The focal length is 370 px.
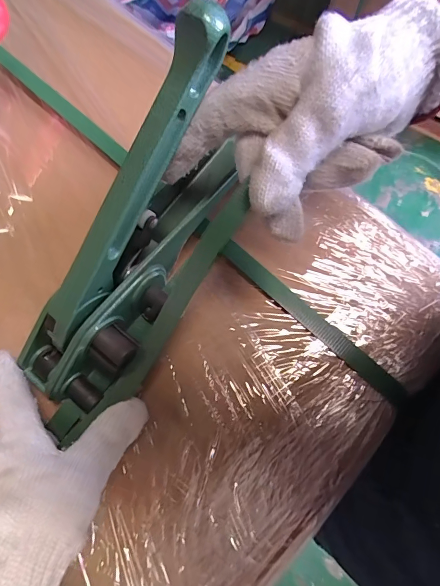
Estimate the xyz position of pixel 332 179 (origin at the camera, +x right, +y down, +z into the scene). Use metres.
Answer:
(0.065, -0.065, 0.215)

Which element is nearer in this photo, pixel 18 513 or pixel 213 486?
pixel 18 513

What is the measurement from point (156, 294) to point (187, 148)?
104 mm

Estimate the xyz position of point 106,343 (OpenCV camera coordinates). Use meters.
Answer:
(-0.078, 0.035, 0.249)

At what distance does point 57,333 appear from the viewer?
246mm

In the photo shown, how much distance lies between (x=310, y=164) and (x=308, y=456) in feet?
0.636

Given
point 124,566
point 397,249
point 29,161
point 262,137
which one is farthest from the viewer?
point 29,161

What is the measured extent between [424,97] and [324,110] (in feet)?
0.232

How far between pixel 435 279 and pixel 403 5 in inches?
7.47

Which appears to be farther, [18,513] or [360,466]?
[360,466]

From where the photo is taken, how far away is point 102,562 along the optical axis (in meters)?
0.240

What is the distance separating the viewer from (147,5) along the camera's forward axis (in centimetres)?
148.9

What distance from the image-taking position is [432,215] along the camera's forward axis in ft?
4.682

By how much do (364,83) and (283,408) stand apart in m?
0.210

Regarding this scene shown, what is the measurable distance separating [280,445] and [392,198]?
147.3cm

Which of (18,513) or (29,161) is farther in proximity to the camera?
(29,161)

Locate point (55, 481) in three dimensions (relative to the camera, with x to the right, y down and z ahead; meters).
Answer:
(-0.088, 0.101, 0.193)

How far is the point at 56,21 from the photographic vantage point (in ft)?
1.244

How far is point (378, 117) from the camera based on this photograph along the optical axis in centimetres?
19.8

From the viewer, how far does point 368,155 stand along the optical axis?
0.668 feet

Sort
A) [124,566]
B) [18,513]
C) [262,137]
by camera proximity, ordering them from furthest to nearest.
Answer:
[124,566] → [262,137] → [18,513]

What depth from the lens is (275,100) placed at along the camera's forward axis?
203 mm

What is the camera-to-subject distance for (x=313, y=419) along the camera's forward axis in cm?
26.9
